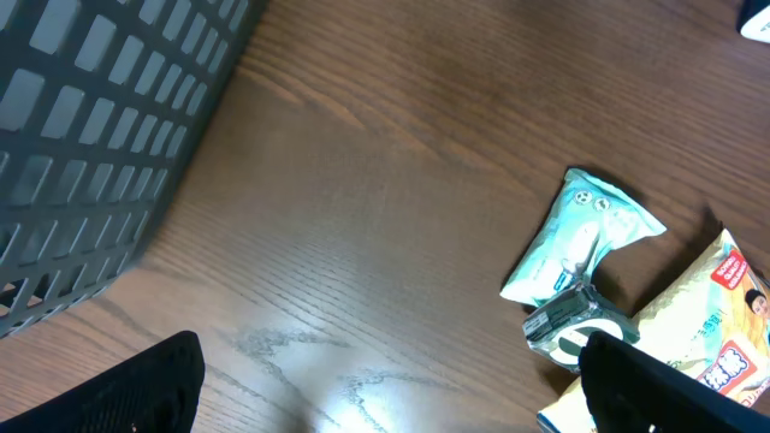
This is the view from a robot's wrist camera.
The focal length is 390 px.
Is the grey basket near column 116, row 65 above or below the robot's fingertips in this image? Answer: The grey basket near column 116, row 65 appears above the robot's fingertips in the image.
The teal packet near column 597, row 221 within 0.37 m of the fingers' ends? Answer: Yep
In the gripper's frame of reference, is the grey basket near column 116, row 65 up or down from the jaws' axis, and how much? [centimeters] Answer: For the arm to point straight at the grey basket near column 116, row 65, its up/down shift in the tool frame is 6 cm up.
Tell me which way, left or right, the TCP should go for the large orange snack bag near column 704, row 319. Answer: Right, that's it.
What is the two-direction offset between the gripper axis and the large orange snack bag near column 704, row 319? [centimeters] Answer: You'd move 24 cm right and 12 cm down.
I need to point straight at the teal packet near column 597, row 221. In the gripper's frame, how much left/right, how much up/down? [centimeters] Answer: The gripper should go 17 cm right and 7 cm down.
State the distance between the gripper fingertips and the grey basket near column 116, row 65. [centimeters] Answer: Estimated at 20 cm.
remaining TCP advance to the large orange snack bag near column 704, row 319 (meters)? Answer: Roughly 0.16 m.
